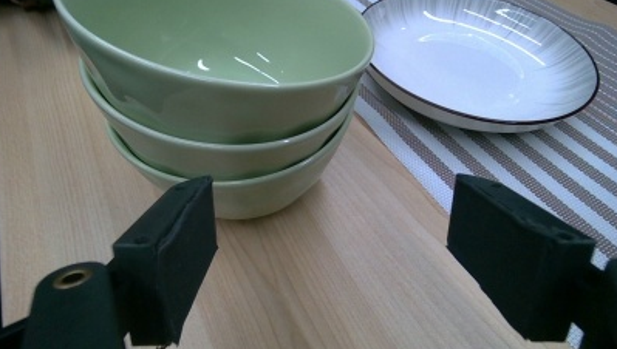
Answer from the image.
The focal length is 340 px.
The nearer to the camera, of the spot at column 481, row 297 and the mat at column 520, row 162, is the spot at column 481, row 297.
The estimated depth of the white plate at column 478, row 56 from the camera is 0.304 m.
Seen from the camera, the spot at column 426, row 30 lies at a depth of 0.320 m.
